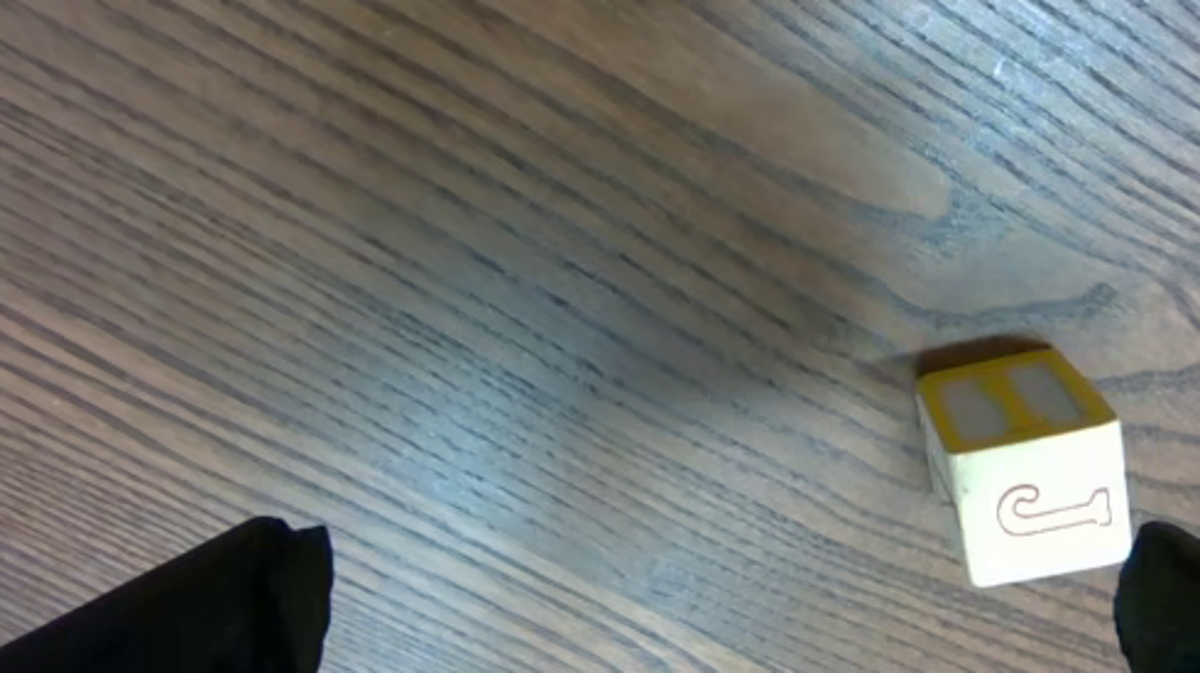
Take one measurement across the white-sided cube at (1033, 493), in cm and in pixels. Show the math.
Real size ≈ 4.1 cm
Opposite edges: (1008, 358), (1049, 575)
Size in pixels = √((1049 - 1008)² + (575 - 358)²) = 221 px
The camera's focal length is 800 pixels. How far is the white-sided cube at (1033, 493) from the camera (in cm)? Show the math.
Depth = focal length × real size / size in pixels = 800 × 4.1 / 221 = 14.8 cm
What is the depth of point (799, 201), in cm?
15.5
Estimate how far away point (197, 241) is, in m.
0.164
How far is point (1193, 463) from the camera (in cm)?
17.2
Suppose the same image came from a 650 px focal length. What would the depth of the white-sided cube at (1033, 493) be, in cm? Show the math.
Depth = focal length × real size / size in pixels = 650 × 4.1 / 221 = 12.1 cm
